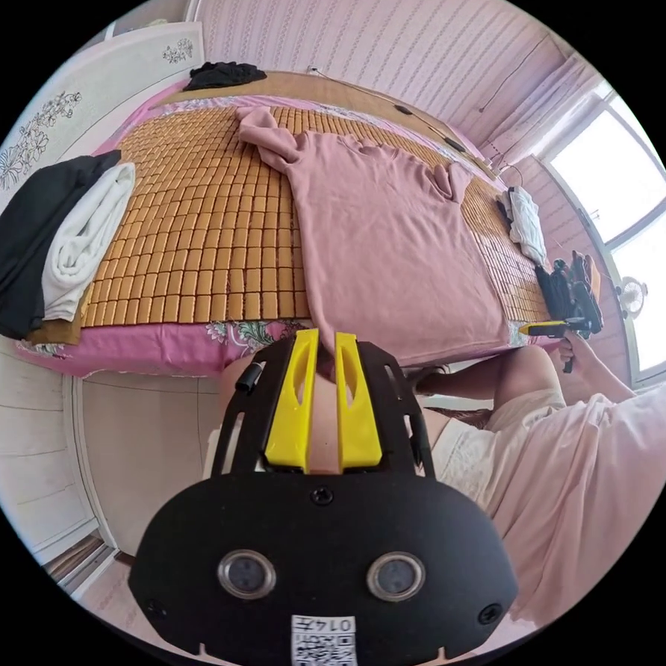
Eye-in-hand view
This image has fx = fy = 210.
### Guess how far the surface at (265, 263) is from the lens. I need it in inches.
about 12.4 inches

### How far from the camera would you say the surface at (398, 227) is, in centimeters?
about 42.1 centimeters

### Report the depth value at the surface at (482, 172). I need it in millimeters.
about 928 millimeters

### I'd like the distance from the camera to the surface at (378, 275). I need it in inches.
about 14.4 inches

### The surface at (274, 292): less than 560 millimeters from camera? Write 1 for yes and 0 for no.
1

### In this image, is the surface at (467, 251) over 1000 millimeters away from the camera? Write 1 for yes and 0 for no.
0

